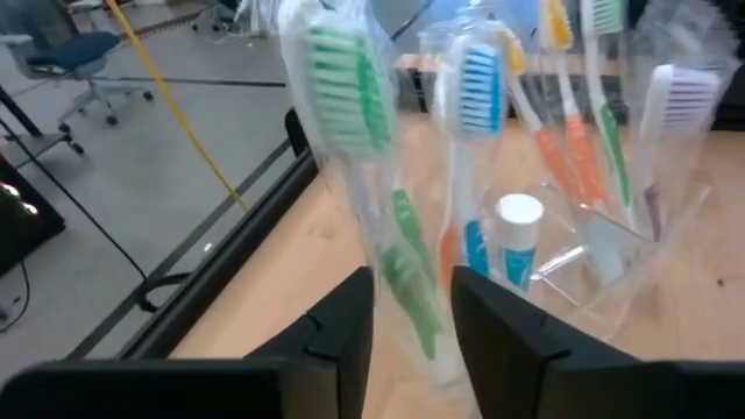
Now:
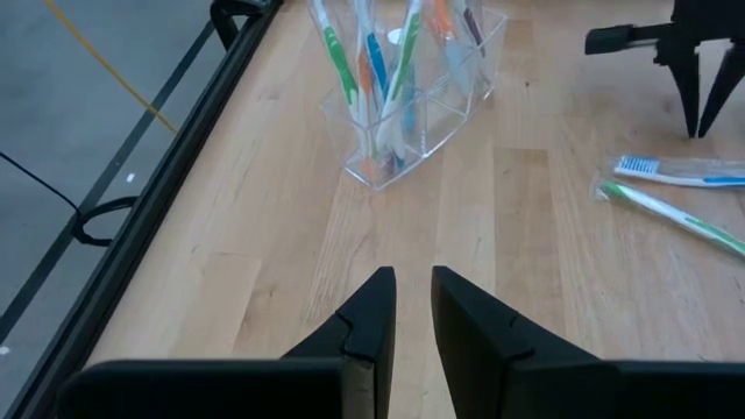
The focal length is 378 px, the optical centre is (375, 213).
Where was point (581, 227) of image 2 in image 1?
out of view
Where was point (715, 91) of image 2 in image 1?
out of view
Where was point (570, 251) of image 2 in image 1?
out of view
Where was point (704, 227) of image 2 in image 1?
out of view
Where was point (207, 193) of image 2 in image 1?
hidden
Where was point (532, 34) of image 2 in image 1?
[715, 194]
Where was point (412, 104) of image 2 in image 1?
hidden
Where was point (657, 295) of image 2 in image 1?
out of view
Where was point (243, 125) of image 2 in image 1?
[278, 271]
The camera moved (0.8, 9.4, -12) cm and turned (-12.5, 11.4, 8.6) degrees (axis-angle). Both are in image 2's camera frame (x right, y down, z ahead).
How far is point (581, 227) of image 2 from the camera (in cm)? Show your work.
In image 1: out of view, so can't triangulate
Depth: about 29.9 cm
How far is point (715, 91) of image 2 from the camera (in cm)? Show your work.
In image 1: out of view, so can't triangulate
Depth: about 30.4 cm
